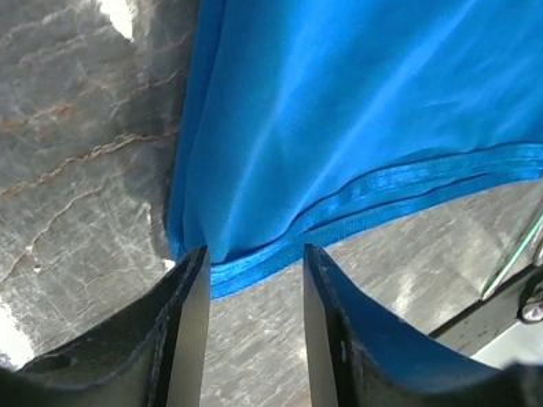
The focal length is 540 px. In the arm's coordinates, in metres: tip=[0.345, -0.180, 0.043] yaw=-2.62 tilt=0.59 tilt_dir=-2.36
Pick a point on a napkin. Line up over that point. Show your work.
Napkin: at (404, 36)
Where the gripper would land: (215, 210)
Offset right in the picture ≈ 0.075 m
Offset up in the picture ≈ 0.033 m
Picture right, in the arm's axes = (cos(yaw), sin(yaw)) = (cos(-2.62), sin(-2.62)) = (-0.867, -0.498)
Picture up, in the arm's axes = (-sin(yaw), cos(yaw)) = (0.498, -0.867)
Move = offset right × picture right + offset up × picture up = 0.075 × (-0.867, -0.498) + 0.033 × (0.498, -0.867) = (-0.049, -0.066) m
Target = tip + move = (0.345, -0.180) + (-0.049, -0.066) = (0.296, -0.246) m
Distance to move = √((-0.049)² + (-0.066)²) = 0.082 m
Lined up already (within 0.02 m)? 0.082 ≥ 0.02, so no
